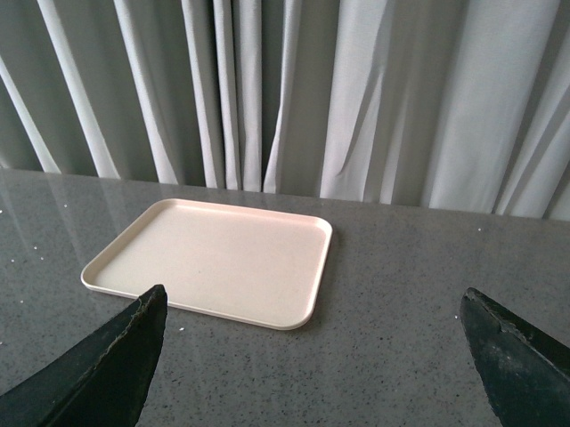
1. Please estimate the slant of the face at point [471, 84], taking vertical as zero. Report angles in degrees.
2°
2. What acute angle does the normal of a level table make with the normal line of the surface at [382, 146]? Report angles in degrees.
82°
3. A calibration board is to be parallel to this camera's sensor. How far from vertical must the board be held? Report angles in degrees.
31°
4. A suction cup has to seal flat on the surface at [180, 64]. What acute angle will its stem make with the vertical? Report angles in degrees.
89°
